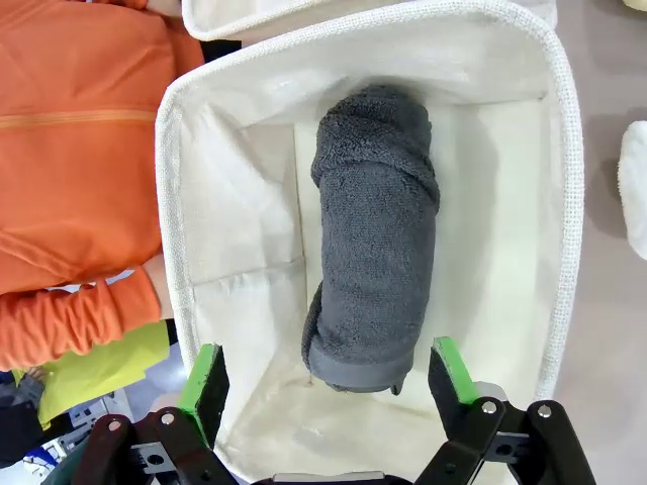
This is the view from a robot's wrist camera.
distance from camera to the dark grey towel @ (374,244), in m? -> 0.203 m
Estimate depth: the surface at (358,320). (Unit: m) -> 0.213 m
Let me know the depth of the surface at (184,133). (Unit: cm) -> 21.6 cm
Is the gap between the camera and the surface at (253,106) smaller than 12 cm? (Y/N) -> N
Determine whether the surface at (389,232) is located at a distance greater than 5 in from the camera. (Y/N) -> Y
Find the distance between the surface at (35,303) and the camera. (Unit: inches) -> 14.3 in
